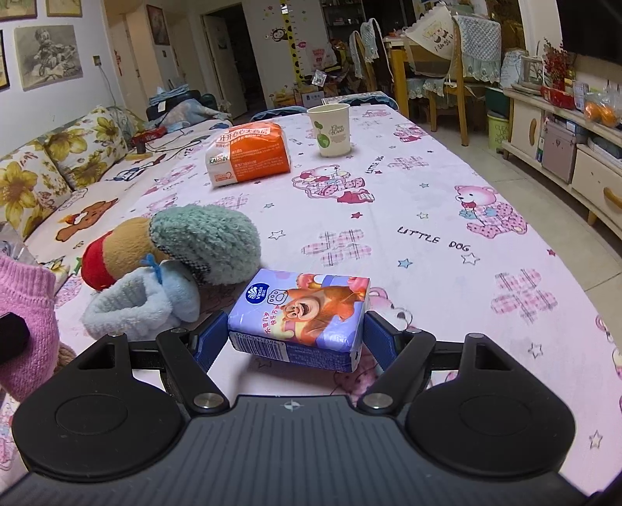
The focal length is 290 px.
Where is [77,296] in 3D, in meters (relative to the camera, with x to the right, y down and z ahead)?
(-0.214, 0.050, 0.223)

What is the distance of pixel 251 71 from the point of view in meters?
3.46

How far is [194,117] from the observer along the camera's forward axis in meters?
1.36

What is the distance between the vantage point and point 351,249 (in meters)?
0.20

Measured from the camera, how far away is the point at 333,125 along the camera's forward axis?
0.34 meters

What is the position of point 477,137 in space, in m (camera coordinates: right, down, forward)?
(1.063, -0.630, 1.346)

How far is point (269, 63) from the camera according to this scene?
9.363 ft

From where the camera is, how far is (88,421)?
0.129 ft

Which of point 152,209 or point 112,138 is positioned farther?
point 112,138

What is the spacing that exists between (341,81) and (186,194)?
3183 millimetres

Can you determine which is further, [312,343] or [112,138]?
[112,138]

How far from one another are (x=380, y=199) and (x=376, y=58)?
1.62 m

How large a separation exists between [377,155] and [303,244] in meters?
0.20

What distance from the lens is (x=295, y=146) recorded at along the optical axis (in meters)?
0.45

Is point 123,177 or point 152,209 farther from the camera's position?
point 123,177

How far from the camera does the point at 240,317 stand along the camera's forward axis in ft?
0.37

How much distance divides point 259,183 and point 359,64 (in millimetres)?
2006

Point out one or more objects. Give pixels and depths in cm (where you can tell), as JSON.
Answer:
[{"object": "paper cup", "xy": [331, 130], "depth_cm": 34.6}, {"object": "green fuzzy sock", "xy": [206, 241], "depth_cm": 14.5}, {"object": "bear-print tablecloth", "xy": [447, 218], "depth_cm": 20.6}, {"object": "red strawberry hat", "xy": [96, 264], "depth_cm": 18.0}, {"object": "purple tissue pack", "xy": [301, 317], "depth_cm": 10.7}, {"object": "light blue sock", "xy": [144, 304]}]
